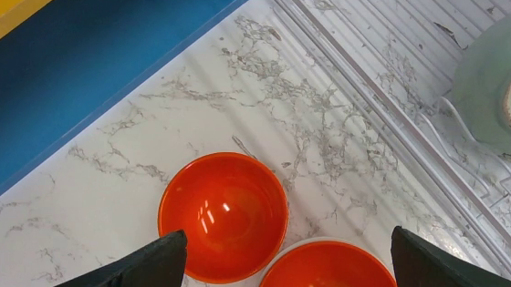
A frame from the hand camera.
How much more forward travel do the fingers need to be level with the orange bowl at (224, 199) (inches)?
Approx. 5.1 inches.
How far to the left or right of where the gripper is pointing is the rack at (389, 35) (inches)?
Looks like 4.2 inches to the right.
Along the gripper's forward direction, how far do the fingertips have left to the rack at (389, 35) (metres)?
Approximately 0.295 metres.
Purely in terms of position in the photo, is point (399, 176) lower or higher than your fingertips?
In the photo, point (399, 176) appears higher than the fingertips.
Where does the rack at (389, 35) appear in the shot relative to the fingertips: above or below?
In the shot, the rack at (389, 35) is above the fingertips.
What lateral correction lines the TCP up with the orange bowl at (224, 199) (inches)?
For the orange bowl at (224, 199): 2.4 inches to the left.
